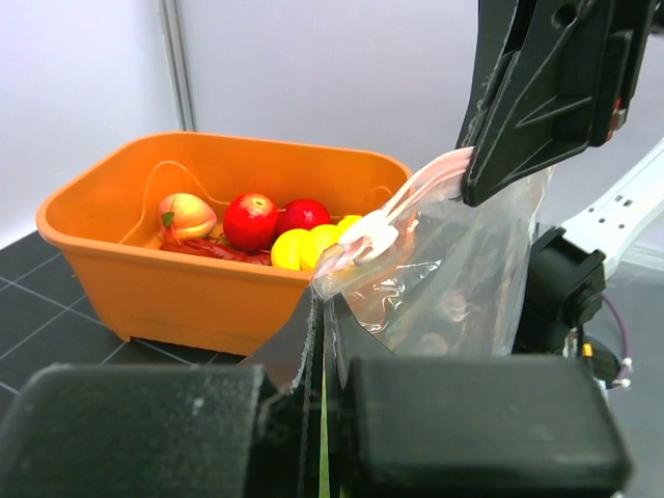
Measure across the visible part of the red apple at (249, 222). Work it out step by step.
True size ~ 7.4 cm
Edges: (223, 222), (276, 222)
Size in pixels = 276 - 223 = 53 px
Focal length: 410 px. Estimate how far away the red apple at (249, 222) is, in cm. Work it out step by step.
Distance from the camera = focal length * true size / size in pixels = 410 * 7.4 / 53 = 57.2 cm
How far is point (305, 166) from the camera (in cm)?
57.6
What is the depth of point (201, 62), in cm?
83.8
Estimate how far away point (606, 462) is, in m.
0.029
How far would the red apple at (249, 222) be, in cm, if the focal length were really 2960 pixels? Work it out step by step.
Distance from the camera = focal length * true size / size in pixels = 2960 * 7.4 / 53 = 413.3 cm
